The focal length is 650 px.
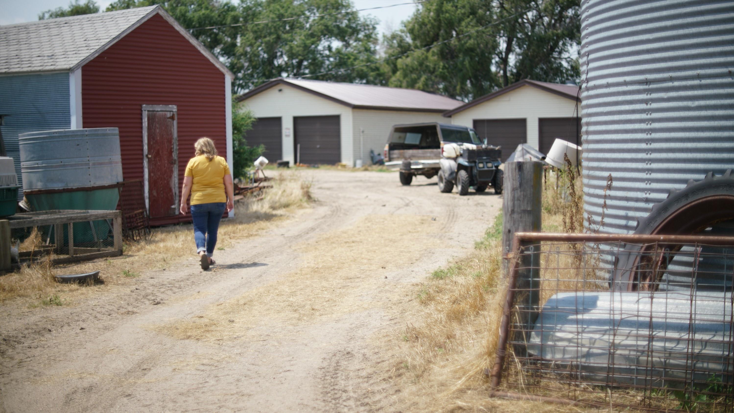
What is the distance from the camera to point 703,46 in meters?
5.42

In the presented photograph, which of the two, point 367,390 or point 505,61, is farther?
point 505,61

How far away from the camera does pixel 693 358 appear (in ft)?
13.3

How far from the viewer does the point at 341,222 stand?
1367cm

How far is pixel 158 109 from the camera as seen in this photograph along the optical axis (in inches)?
500

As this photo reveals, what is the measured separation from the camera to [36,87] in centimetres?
1180

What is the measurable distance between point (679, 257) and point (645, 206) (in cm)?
53

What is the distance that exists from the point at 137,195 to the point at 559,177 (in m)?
8.33

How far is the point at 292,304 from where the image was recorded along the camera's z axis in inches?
277

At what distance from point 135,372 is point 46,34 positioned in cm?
1050

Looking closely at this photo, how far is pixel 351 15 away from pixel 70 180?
184 feet

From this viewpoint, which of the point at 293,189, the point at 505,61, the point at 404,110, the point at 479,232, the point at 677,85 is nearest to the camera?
the point at 677,85

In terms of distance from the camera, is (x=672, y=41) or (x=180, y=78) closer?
(x=672, y=41)

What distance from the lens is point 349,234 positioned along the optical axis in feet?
38.9

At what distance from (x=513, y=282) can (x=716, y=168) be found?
2.40 m

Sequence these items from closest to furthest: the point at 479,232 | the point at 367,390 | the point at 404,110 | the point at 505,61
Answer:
the point at 367,390
the point at 479,232
the point at 404,110
the point at 505,61

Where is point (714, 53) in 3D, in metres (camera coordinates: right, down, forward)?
(2.87, -1.26, 5.37)

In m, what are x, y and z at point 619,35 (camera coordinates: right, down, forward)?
(2.36, -1.60, 6.05)

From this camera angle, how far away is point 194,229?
8.88 m

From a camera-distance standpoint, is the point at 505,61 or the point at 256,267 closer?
the point at 256,267

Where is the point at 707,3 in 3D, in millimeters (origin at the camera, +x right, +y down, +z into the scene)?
(2837, -1693, 5398)

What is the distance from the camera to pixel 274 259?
31.7 feet

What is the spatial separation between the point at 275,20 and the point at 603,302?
47813mm
